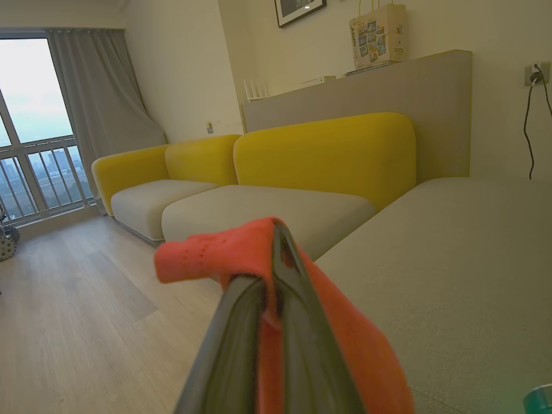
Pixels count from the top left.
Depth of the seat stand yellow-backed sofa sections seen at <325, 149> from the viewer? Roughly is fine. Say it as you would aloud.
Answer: one hundred thirty-six centimetres
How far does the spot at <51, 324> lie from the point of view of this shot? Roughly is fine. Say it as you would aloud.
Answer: one hundred thirty-one centimetres
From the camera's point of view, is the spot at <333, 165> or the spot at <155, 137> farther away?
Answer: the spot at <155, 137>
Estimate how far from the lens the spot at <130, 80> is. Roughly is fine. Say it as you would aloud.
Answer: three hundred thirty centimetres
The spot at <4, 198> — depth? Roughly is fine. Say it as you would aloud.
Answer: two hundred eighty-six centimetres
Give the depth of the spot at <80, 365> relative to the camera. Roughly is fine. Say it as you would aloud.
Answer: one hundred three centimetres
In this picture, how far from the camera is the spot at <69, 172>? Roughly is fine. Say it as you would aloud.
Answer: three hundred twenty-one centimetres
